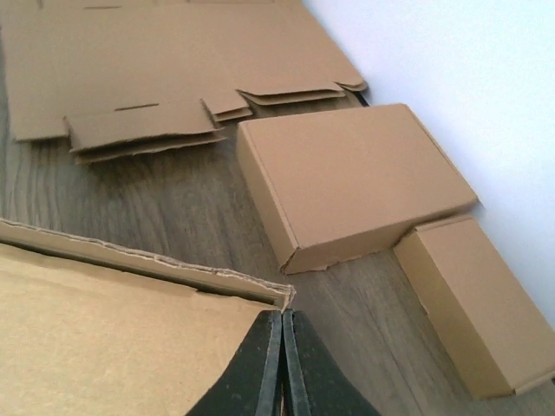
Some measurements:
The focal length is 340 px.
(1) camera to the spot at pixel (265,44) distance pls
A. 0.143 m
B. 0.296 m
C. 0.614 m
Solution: C
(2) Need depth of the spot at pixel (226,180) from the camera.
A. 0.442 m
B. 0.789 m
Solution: A
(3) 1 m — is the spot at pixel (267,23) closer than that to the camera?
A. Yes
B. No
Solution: A
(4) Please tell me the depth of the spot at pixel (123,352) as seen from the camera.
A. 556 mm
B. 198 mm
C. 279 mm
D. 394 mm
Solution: B
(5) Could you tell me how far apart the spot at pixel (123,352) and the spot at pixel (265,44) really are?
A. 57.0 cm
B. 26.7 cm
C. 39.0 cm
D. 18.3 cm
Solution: A
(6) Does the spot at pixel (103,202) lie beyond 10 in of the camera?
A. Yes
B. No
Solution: A
